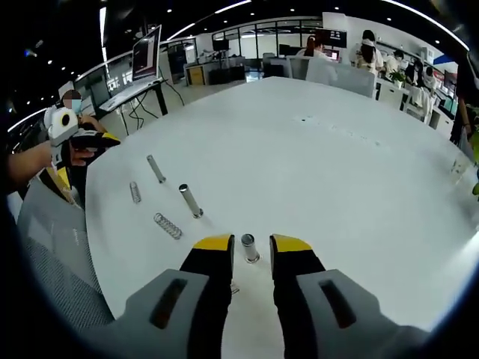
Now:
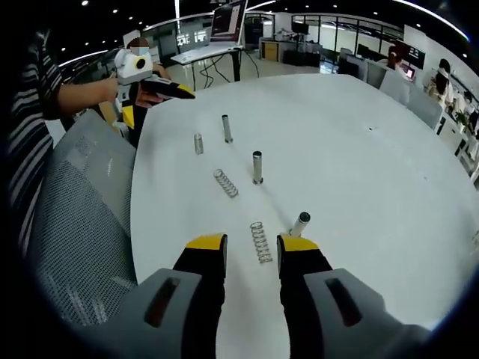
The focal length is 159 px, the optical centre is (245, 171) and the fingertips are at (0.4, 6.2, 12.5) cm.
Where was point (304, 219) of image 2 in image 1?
[247, 242]
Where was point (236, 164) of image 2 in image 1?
[173, 203]
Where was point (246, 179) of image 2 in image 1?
[186, 216]
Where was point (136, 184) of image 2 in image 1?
[93, 247]
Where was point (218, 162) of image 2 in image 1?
[157, 206]
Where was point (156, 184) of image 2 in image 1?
[111, 244]
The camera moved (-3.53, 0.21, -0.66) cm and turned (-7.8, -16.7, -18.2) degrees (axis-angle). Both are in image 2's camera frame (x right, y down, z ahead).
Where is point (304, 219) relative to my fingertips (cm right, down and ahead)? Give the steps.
Match in image 1: (247, 242)
Lens distortion: too large to triangulate
Depth by eye ≈ 14.7 cm
Right of the camera ≈ 5.9 cm
Down from the camera ≈ 4.8 cm
Offset = (right, down, depth) - fingertips = (5.9, 4.8, 14.7) - (0.4, 6.2, 12.5) = (5.5, -1.4, 2.2) cm
Between the fingers? no
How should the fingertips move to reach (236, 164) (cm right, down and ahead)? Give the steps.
Match in image 1: (173, 203)
Lens distortion: too large to triangulate
Depth by eye ≈ 28.0 cm
Right of the camera = (x - centre x) · depth / focal length = (236 - 245) · 28.0 / 159 = -1.6 cm
Down from the camera = (y - centre y) · depth / focal length = (164 - 171) · 28.0 / 159 = -1.2 cm
Offset = (right, down, depth) - fingertips = (-1.6, -1.2, 28.0) - (0.4, 6.2, 12.5) = (-2.0, -7.4, 15.5) cm
Between the fingers? no
